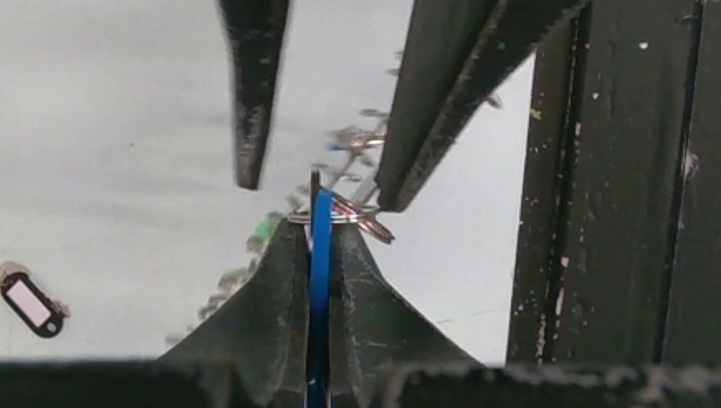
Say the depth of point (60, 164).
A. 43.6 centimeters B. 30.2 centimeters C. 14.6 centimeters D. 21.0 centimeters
A
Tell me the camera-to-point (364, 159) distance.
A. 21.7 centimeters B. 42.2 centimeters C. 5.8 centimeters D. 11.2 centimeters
B
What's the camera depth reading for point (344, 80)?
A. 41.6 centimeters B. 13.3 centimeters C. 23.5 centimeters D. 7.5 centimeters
A
